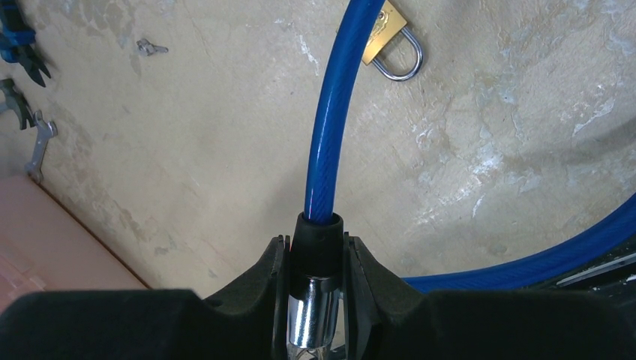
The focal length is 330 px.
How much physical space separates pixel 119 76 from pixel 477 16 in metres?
0.336

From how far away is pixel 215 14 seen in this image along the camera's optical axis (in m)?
0.256

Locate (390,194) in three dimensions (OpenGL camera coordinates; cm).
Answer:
(5.5, -0.8, -26.9)

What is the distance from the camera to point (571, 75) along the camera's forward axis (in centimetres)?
18.2

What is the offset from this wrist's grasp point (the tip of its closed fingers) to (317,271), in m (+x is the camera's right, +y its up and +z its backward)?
(-0.001, -0.009, 0.014)

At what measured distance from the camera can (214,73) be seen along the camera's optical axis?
283 mm

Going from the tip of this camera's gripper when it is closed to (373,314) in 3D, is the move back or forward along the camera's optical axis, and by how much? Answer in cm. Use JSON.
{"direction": "back", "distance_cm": 8.1}

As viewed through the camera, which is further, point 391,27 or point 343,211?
point 343,211

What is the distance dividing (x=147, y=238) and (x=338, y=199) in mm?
335

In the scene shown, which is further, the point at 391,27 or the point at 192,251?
the point at 192,251

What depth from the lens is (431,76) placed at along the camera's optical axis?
213 millimetres

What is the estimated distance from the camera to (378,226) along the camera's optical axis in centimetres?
29.0

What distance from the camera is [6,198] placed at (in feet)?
1.612

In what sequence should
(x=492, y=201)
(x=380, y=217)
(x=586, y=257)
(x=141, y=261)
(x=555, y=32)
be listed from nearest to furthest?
(x=586, y=257) → (x=555, y=32) → (x=492, y=201) → (x=380, y=217) → (x=141, y=261)

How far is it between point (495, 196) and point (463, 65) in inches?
3.78

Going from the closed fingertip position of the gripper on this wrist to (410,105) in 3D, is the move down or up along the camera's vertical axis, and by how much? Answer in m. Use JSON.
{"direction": "up", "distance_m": 0.081}

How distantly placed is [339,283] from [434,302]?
4.04 inches

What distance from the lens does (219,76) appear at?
282 mm

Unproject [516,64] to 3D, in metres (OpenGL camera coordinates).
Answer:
(0.114, 0.071, -0.190)

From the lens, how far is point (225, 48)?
0.874ft

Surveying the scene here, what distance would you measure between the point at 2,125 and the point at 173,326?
0.671 meters

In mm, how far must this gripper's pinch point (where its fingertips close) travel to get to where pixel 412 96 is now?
131

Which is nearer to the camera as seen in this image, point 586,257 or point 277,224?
point 586,257

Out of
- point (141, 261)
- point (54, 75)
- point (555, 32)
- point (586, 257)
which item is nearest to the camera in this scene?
point (586, 257)

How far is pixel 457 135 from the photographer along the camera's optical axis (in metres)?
0.224

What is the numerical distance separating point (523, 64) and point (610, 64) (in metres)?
0.041

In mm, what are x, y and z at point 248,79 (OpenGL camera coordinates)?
(-63, 88, -272)
